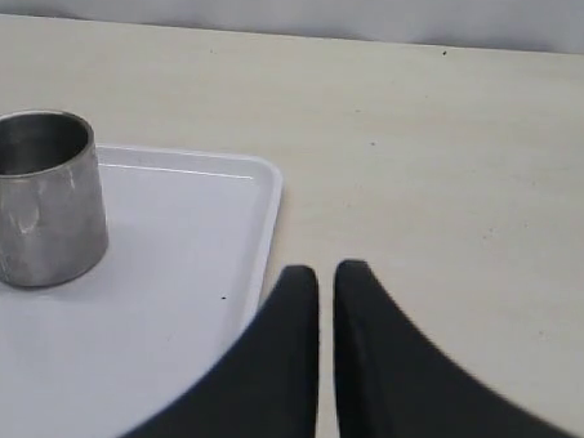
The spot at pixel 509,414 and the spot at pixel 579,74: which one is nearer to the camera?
the spot at pixel 509,414
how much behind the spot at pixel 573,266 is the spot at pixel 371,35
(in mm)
approximately 307 millimeters
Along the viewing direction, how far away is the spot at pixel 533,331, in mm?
approximately 375 millimeters
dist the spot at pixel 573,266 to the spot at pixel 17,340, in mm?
approximately 341 millimeters
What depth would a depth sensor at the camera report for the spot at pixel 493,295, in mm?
approximately 396 millimeters
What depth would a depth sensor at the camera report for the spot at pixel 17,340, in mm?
approximately 356 millimeters
